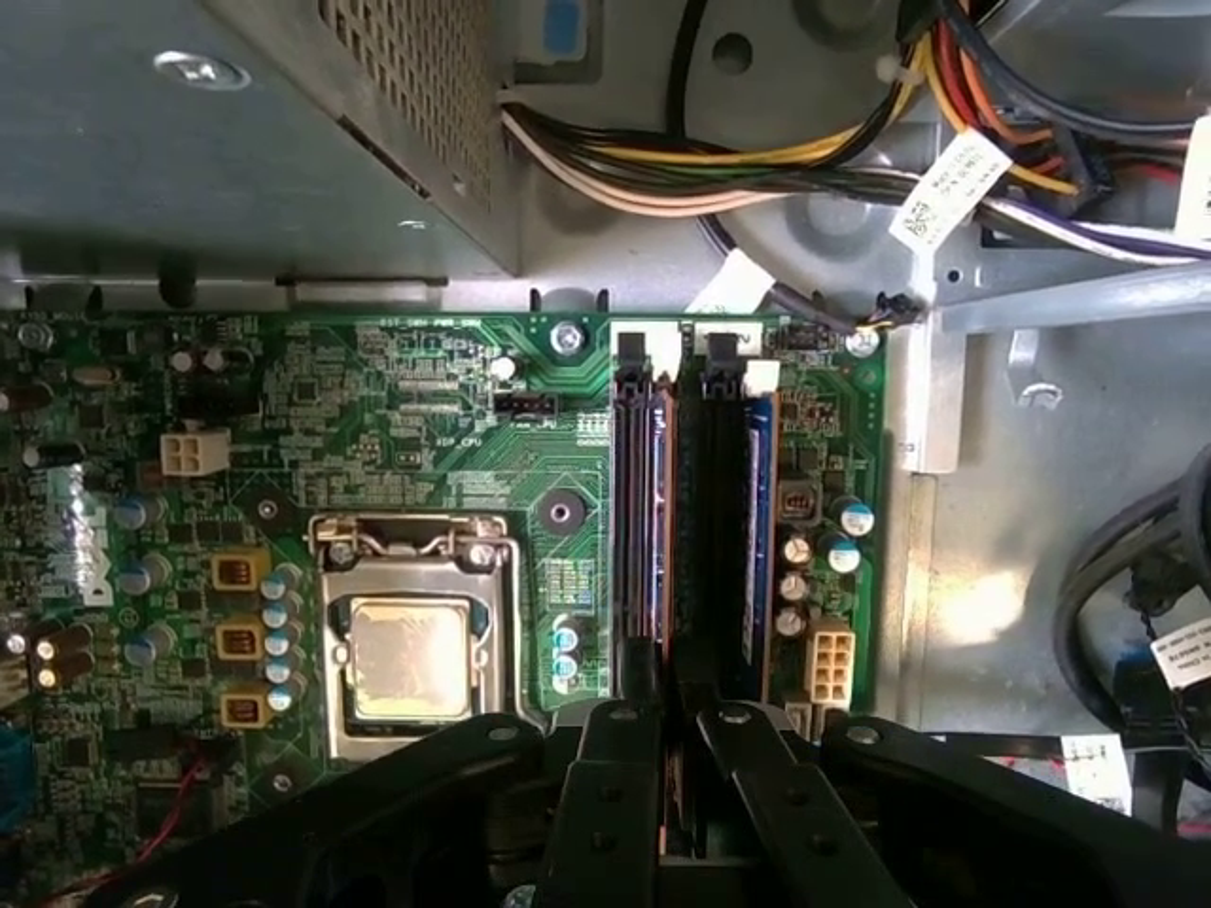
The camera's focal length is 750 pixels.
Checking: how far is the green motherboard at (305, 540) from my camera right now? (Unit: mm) Maybe 191 millimetres.
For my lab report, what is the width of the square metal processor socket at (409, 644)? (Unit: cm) Around 3.0 centimetres across.
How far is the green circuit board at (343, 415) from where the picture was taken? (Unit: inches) Looks like 7.3 inches.
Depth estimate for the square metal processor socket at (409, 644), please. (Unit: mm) 189 millimetres, roughly.
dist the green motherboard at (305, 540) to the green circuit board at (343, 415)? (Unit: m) Approximately 0.034 metres.
